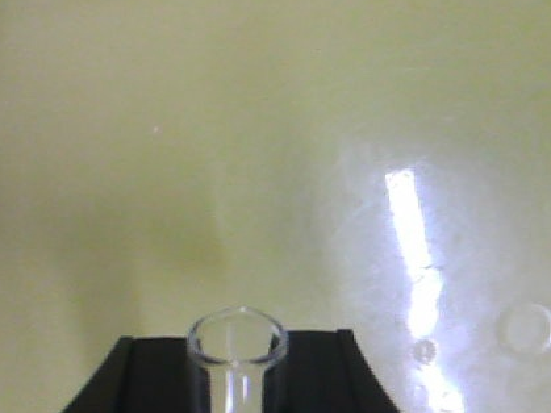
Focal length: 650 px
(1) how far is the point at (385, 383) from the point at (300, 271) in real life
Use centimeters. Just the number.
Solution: 4.2
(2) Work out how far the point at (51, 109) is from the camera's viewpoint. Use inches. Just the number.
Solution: 6.6
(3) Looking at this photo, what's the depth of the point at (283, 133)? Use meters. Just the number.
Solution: 0.175
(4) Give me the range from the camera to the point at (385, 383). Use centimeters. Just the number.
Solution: 18.9
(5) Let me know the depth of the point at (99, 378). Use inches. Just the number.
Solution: 3.7
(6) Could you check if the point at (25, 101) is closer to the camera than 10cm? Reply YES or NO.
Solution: NO
